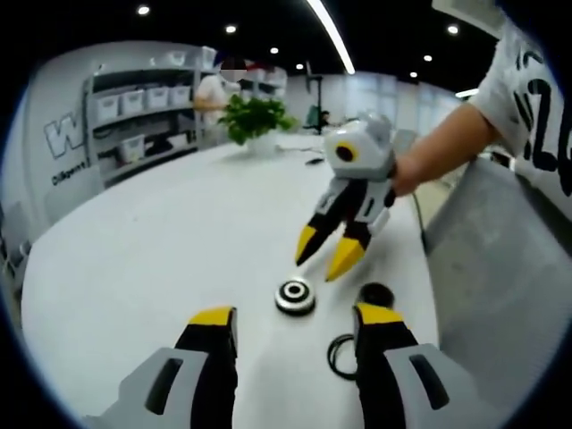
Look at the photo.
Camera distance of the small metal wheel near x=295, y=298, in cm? That's 17.4cm.
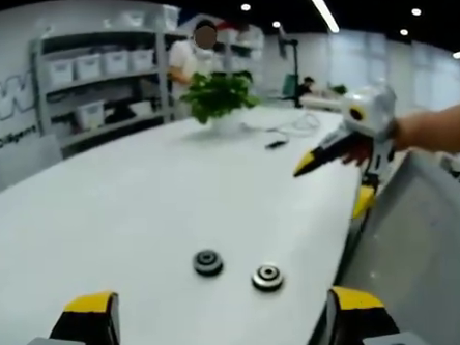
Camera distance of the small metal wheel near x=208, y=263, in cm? That's 29.7cm.
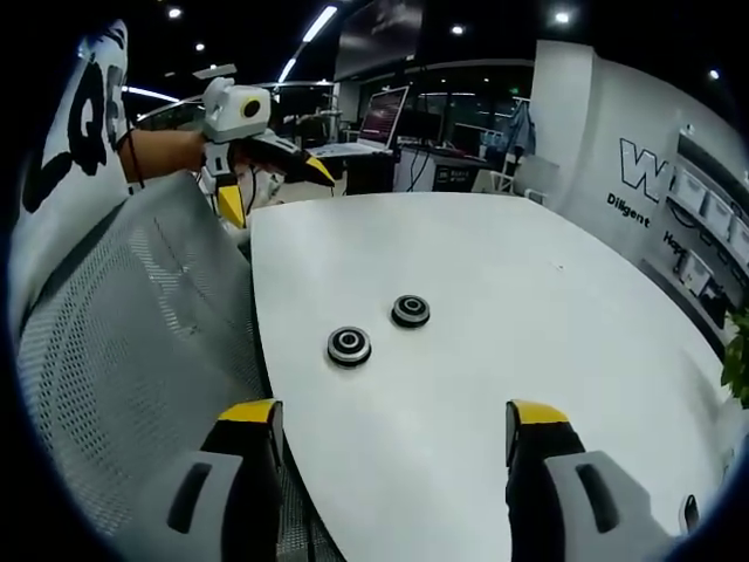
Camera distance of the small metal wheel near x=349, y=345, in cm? That's 22.9cm.
